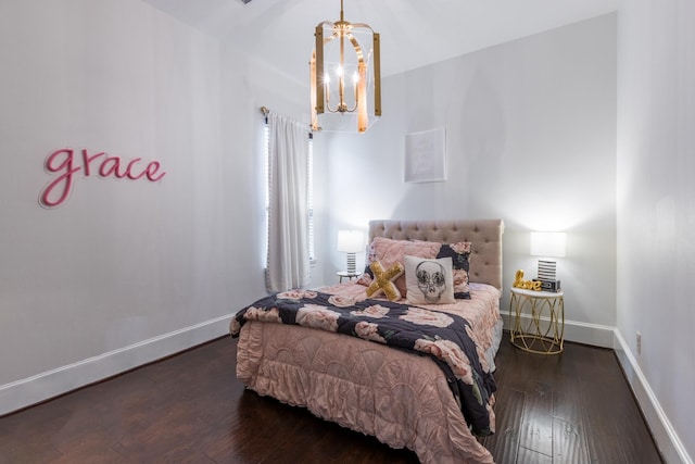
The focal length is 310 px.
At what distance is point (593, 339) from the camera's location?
9.60ft

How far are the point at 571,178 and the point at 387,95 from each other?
230 centimetres

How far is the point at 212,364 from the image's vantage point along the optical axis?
2723 millimetres

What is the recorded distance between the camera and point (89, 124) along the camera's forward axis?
2.38 metres

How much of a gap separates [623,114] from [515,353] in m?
2.19

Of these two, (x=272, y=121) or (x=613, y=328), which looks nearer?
(x=613, y=328)

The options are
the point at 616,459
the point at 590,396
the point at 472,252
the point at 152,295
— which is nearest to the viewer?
the point at 616,459

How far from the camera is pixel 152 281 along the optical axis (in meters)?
2.78

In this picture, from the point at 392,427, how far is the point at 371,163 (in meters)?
3.22

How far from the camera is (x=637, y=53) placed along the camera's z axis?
83.7 inches

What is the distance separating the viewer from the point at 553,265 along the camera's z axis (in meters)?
2.93

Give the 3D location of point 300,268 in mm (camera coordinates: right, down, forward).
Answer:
(-609, 476, 4059)

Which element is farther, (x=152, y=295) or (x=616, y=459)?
(x=152, y=295)

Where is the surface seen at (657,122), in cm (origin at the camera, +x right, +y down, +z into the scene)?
(171, -60, 174)

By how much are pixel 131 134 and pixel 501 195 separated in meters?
3.52

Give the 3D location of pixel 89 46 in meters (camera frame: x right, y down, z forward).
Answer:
(-1.93, -1.39, 2.36)

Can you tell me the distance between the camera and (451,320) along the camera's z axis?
1.95 meters

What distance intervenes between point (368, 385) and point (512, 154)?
9.04 ft

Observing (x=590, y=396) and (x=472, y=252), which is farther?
(x=472, y=252)

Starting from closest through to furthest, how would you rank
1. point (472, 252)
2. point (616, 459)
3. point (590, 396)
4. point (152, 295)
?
1. point (616, 459)
2. point (590, 396)
3. point (152, 295)
4. point (472, 252)

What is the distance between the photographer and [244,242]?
11.7 ft

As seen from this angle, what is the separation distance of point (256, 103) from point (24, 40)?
1.94 m

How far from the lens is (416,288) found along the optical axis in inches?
96.8
